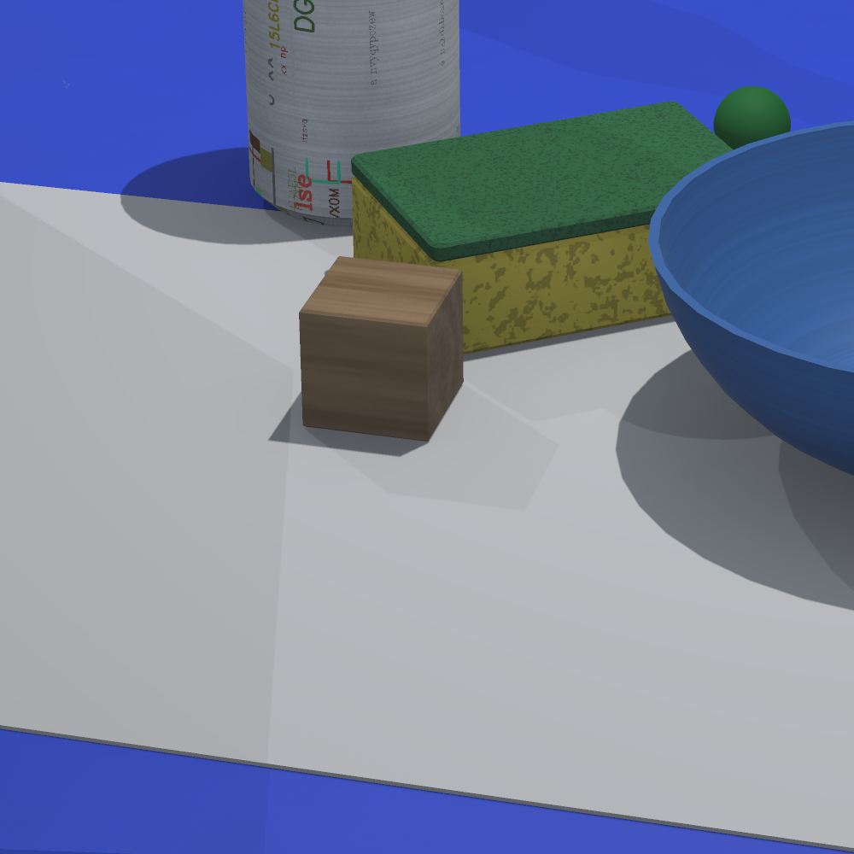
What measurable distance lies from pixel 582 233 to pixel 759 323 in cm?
6.2

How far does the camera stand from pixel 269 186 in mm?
1174

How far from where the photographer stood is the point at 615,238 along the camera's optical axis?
1089mm

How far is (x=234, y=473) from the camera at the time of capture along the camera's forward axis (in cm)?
102.5

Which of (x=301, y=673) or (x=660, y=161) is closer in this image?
(x=301, y=673)

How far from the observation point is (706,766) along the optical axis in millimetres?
889

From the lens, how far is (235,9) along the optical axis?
1348 mm

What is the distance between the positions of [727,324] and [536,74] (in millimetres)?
335

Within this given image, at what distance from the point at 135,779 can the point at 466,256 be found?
0.245 metres

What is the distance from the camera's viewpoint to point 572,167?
1.116 meters

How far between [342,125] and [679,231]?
150 mm

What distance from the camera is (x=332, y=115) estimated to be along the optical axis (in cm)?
114.8

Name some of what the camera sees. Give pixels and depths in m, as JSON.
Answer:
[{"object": "cube", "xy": [382, 348], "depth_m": 1.030}]

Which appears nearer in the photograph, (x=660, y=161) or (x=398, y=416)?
(x=398, y=416)

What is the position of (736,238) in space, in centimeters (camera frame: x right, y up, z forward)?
(9.3, 5.6, 107.0)

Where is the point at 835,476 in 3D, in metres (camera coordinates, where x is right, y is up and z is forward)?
(0.116, -0.014, 1.019)

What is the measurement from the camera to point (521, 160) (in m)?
1.122

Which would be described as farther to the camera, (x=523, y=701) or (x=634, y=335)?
(x=634, y=335)
